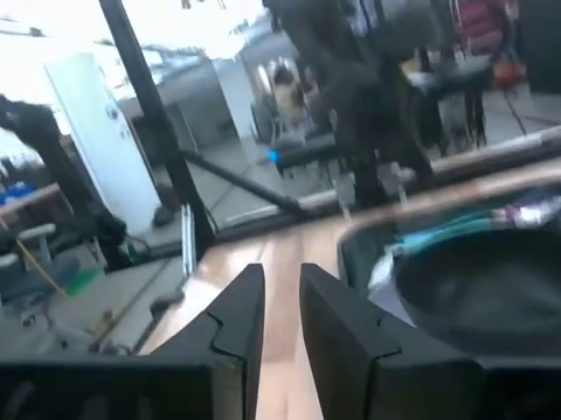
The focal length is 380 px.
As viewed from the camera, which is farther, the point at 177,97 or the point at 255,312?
the point at 177,97

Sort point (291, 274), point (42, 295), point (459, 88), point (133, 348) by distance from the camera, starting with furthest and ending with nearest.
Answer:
point (42, 295), point (459, 88), point (291, 274), point (133, 348)

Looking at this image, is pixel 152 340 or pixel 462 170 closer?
pixel 152 340

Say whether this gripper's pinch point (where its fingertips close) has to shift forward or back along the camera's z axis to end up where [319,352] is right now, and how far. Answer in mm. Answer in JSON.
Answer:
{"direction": "back", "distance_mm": 23}

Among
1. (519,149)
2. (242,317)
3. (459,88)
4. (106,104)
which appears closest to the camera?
(242,317)

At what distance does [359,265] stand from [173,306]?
1.027 feet

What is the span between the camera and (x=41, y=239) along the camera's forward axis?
9.106 feet

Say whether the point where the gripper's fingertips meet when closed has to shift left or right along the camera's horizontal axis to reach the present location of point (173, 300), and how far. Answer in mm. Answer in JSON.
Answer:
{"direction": "left", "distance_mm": 186}

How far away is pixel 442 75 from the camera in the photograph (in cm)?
121.8

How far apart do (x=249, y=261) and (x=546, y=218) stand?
1.477 feet

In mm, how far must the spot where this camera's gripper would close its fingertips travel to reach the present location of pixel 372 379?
51

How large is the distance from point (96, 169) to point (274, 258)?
418.1 centimetres

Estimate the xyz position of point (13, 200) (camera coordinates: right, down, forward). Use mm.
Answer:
(-2652, -99, 3521)

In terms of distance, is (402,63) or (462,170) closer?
(402,63)

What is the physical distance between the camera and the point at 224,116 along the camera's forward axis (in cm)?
464.6

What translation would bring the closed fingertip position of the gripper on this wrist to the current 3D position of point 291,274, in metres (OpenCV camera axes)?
(0.016, 0.084, 0.500)

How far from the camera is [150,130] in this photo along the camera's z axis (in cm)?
77.6

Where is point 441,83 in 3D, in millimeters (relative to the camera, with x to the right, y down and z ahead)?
(478, -380, 1189)

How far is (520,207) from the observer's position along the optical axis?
0.574 m

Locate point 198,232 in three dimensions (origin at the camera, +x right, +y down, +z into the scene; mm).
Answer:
(-186, 51, 841)

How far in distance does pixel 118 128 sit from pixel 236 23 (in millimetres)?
1853

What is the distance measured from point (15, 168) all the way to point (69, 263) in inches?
65.92

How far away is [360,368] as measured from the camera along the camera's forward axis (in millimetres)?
65

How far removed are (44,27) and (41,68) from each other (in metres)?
0.551

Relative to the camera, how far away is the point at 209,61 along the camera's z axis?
4.472 m

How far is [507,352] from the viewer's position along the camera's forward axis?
0.840 feet

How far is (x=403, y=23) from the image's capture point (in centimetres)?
36.1
